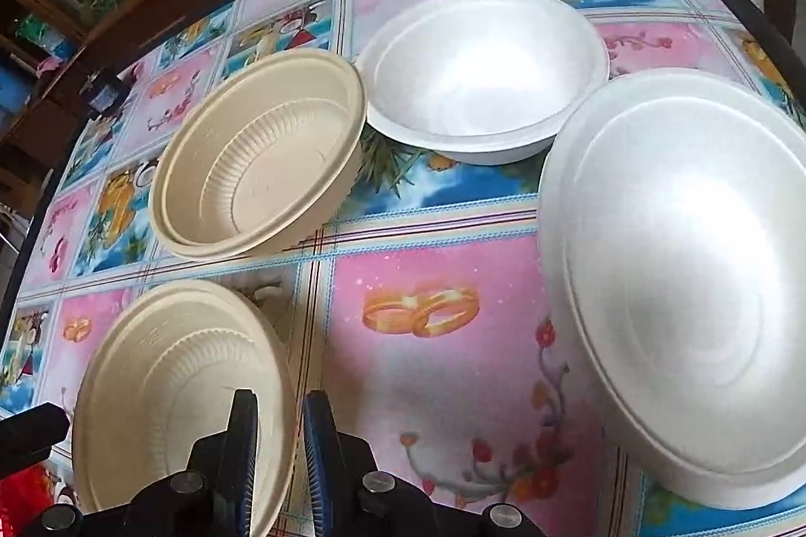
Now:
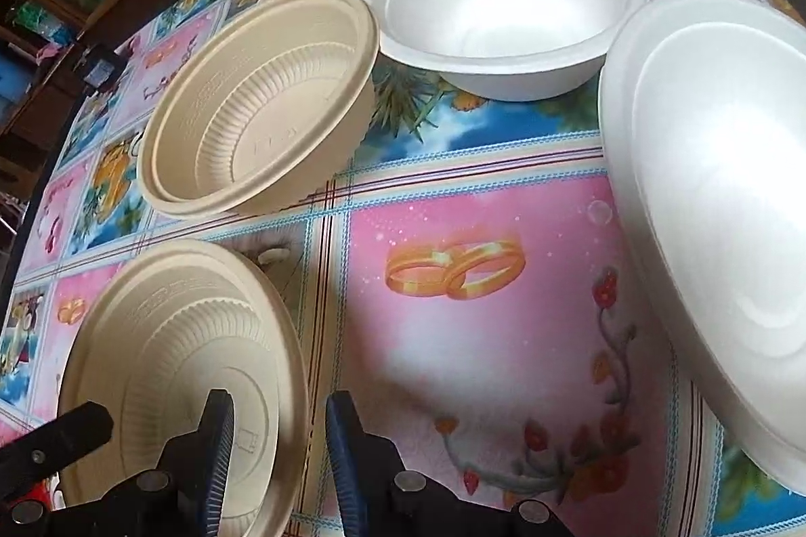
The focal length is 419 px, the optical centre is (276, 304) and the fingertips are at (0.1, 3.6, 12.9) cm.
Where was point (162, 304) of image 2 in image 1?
[168, 332]
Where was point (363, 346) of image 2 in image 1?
[342, 374]
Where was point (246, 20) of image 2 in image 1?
[251, 72]
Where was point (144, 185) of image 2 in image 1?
[154, 223]
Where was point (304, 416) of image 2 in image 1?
[293, 430]
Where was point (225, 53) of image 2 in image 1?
[231, 101]
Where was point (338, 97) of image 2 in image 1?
[331, 161]
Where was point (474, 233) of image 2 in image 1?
[438, 281]
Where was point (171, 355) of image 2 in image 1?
[176, 376]
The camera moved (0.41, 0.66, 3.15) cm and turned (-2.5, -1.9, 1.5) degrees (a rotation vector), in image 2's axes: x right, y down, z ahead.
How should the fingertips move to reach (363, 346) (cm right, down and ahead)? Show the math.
Match in image 1: (342, 374)
Lens distortion: small
Without the rotation = (342, 374) rotated by (2.5, 1.9, -1.5) degrees = (357, 354)
Shift in y = 354 - 346 = 8 px, too small to triangulate
Depth: about 15.4 cm
Right of the camera = (x - centre x) * depth / focal length = (363 - 276) * 15.4 / 419 = 3.2 cm
Down from the camera = (y - centre y) * depth / focal length = (346 - 304) * 15.4 / 419 = 1.5 cm
From the fingertips = (right, down, depth) - fingertips = (3.2, 1.5, 15.4) - (0.1, 3.6, 12.9) = (3.1, -2.1, 2.5) cm
Between the fingers? no
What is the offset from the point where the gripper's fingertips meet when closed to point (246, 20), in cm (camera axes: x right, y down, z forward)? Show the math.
Match in image 1: (251, 72)
Lens distortion: too large to triangulate
Depth: about 20.4 cm
Right of the camera: about -1.8 cm
Down from the camera: about -16.7 cm
From the fingertips = (right, down, depth) - fingertips = (-1.8, -16.7, 20.4) - (0.1, 3.6, 12.9) = (-1.9, -20.3, 7.5) cm
Between the fingers? no
